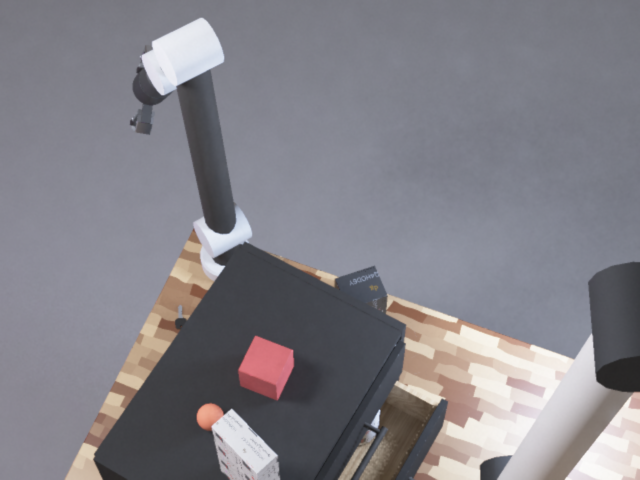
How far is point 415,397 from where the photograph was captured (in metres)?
2.075

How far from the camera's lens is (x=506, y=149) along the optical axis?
3341 millimetres

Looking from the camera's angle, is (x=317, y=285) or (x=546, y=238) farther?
(x=546, y=238)

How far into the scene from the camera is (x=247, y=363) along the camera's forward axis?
185.1 centimetres

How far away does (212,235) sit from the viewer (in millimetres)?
2167

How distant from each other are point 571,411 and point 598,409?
47 millimetres

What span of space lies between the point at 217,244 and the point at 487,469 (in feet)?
1.948

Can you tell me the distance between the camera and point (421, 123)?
338.2cm

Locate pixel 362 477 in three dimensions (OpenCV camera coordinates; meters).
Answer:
(0.070, 0.390, 2.096)

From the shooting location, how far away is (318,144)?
3.350 m

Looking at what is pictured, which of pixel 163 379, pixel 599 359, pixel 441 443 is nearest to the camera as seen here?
pixel 599 359

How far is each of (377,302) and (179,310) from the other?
1.185 feet

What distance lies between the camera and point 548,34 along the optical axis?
352.4 cm

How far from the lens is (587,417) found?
5.056 feet

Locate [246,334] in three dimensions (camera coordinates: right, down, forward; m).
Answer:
(-0.112, 0.144, 1.940)

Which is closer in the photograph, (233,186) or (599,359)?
(599,359)

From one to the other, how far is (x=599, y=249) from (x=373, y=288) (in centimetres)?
120.4
